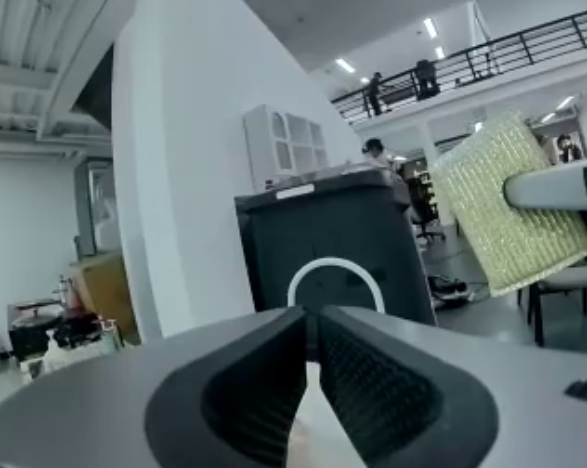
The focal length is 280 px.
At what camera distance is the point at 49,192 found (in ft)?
9.85

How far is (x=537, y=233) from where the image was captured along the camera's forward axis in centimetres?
16.6

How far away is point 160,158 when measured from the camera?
29.74 inches

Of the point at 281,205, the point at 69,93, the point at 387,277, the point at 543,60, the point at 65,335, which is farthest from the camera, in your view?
the point at 543,60

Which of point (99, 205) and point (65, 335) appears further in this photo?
point (99, 205)

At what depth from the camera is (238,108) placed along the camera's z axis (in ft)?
7.48

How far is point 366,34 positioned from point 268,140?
4473 mm

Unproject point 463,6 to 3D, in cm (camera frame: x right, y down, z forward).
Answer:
(365.4, -469.4, 410.3)

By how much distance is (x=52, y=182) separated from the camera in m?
3.04

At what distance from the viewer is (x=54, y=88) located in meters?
1.85

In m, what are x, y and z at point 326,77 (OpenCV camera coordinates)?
(0.712, -3.485, 5.579)

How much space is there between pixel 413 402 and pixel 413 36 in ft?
21.88

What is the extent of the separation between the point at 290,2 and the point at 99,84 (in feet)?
12.31

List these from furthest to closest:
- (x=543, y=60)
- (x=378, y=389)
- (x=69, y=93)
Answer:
(x=543, y=60), (x=69, y=93), (x=378, y=389)

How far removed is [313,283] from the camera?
2.994 ft

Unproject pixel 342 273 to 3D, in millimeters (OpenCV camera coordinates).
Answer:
(149, 125, 864)

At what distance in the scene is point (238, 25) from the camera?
93.02 inches

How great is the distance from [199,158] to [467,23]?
22.249 ft

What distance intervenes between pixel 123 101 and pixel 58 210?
2.62 m

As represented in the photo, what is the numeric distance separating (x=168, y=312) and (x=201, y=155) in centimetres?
50.6

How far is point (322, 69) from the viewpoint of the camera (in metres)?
5.41

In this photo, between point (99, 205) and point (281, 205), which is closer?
point (281, 205)

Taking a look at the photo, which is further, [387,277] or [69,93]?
[69,93]
